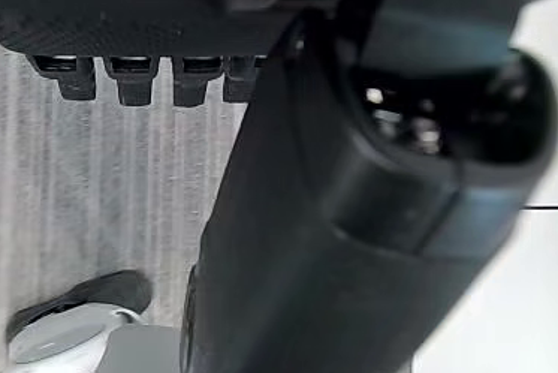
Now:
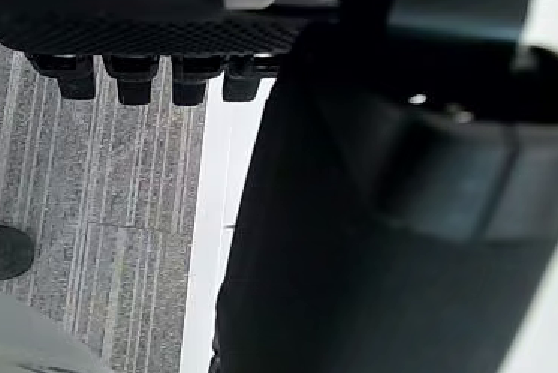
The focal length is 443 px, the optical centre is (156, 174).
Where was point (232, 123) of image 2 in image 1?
hidden
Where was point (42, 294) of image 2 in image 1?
hidden
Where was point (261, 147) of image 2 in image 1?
on the gripper
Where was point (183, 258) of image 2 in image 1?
hidden
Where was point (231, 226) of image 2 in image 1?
hidden
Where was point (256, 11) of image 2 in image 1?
on the gripper
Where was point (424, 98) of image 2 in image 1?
on the gripper
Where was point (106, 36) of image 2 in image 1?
on the gripper
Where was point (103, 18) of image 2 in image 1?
on the gripper
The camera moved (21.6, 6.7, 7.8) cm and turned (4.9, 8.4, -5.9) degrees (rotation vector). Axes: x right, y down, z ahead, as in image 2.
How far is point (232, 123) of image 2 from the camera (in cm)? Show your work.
Same point in image 1: hidden, so can't triangulate
Depth by eye ≈ 56.7 cm
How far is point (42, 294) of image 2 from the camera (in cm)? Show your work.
Same point in image 1: hidden, so can't triangulate
Depth by eye ≈ 56.3 cm
